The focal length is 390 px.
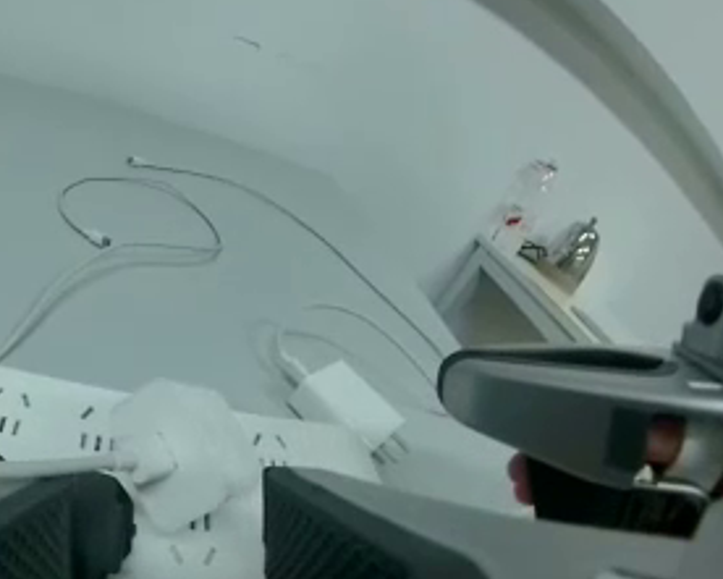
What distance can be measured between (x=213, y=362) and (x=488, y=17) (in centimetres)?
116.6

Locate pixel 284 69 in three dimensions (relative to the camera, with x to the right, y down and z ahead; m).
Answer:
(-0.154, -0.550, 0.921)

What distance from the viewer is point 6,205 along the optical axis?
258 millimetres

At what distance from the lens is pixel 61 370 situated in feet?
0.58

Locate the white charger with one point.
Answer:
(179,436)

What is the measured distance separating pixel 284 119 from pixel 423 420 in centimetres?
87.1

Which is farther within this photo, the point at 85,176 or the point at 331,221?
the point at 331,221

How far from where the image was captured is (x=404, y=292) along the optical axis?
56.7 cm

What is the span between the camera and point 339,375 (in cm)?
28.3

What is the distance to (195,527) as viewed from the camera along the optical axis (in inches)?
5.42

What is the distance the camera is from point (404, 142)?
111.8cm

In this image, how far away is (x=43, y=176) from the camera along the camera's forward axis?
0.33 metres

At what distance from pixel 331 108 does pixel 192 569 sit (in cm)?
105.6

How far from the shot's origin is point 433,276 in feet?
4.51

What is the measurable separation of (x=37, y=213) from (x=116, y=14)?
78.2cm

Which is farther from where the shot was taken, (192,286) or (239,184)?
(239,184)

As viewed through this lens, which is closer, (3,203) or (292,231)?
(3,203)

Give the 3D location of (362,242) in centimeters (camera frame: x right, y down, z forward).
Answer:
(0.3, -7.5, 66.1)
